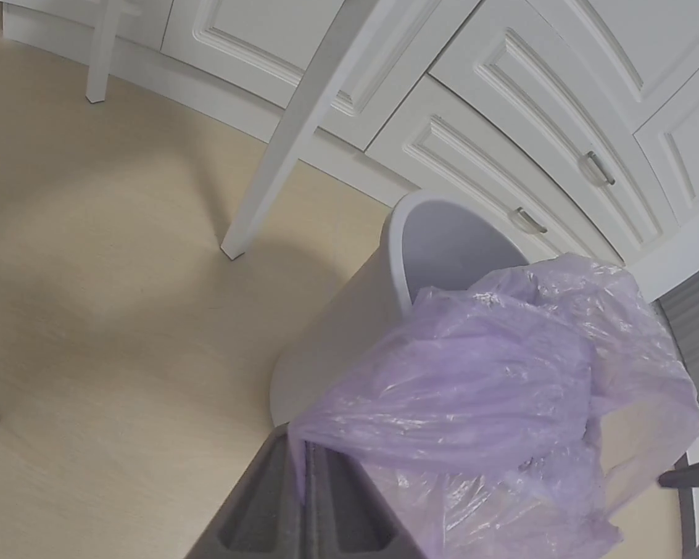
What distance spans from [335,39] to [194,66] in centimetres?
37.9

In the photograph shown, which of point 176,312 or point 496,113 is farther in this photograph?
point 496,113

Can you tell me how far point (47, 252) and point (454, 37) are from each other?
1.990 ft

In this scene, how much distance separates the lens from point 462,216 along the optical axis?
27.7 cm

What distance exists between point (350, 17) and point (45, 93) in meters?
0.521

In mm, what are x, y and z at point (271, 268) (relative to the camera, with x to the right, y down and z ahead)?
(-104, -14, 419)

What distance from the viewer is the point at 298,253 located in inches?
18.15

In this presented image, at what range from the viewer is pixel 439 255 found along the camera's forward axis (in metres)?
0.307

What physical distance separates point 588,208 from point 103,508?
92.0 centimetres

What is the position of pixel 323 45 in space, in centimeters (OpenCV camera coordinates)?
(-1.5, -17.6, 20.6)

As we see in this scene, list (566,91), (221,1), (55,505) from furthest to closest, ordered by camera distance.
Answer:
(566,91) → (221,1) → (55,505)

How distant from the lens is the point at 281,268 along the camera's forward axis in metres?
0.431

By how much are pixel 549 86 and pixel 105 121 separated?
71.8 cm

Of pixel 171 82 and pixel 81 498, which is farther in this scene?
pixel 171 82

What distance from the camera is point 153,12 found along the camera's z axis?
343mm

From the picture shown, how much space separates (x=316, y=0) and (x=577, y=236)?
2.431 ft

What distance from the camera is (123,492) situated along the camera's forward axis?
202mm

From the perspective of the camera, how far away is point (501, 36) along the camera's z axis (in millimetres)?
383

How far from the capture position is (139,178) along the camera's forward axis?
0.365 metres

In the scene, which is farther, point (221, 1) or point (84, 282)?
point (221, 1)

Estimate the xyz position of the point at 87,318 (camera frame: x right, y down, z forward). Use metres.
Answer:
(-0.257, 0.042, 0.252)

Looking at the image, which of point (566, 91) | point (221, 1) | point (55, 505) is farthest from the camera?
point (566, 91)

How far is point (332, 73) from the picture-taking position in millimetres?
216
